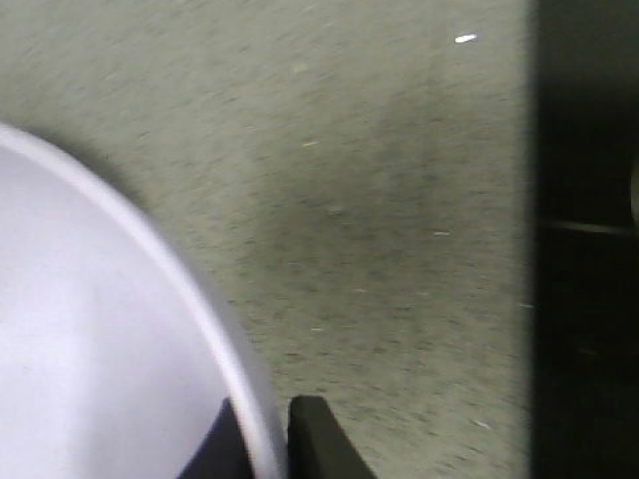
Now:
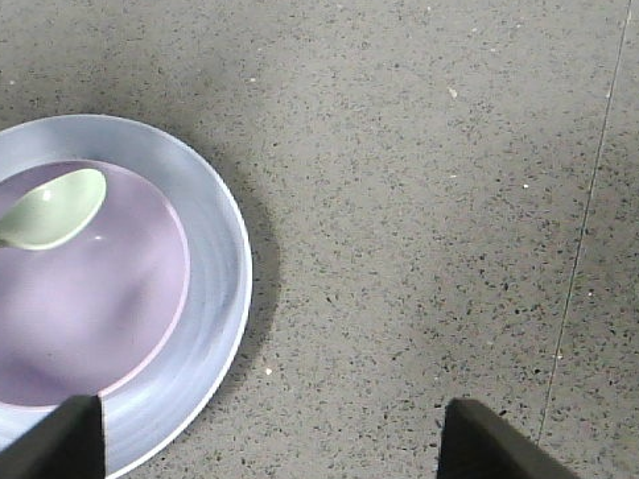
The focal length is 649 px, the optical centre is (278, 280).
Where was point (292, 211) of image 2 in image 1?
[165, 195]
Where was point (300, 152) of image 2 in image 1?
[165, 139]
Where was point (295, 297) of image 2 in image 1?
hidden
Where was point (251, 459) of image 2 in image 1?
hidden
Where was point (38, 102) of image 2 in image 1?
out of view
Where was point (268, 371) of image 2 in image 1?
hidden
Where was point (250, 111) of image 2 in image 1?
[112, 107]
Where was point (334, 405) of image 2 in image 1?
hidden
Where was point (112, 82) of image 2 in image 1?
out of view
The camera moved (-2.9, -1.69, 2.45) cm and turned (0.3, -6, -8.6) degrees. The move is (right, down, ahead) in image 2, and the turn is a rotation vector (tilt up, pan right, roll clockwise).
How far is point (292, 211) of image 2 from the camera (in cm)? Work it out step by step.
Same point in image 1: (165, 195)
Lens distortion: small
With the camera's turn undone = (165, 195) rotated by (-0.3, 6, 8.6) degrees = (247, 189)
Parallax in x = 247 − 292 = -45 px
Pixels from centre = 247 − 278 = -31 px
Depth = (focal length × move right − pixels from centre × move ahead) / parallax = (649 × (-2.9) − (-31) × 2.45) / (-45) = (-1882.1 − (-75.95)) / (-45) = -1806.15 / (-45) = 40.1 cm
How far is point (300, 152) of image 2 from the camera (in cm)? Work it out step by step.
Same point in image 1: (165, 139)
Lens distortion: small
With the camera's turn undone = (165, 139) rotated by (-0.3, 6, 8.6) degrees = (256, 134)
Parallax in x = 256 − 300 = -44 px
Pixels from centre = 256 − 278 = -22 px
Depth = (focal length × move right − pixels from centre × move ahead) / parallax = (649 × (-2.9) − (-22) × 2.45) / (-44) = (-1882.1 − (-53.9)) / (-44) = -1828.2 / (-44) = 41.6 cm
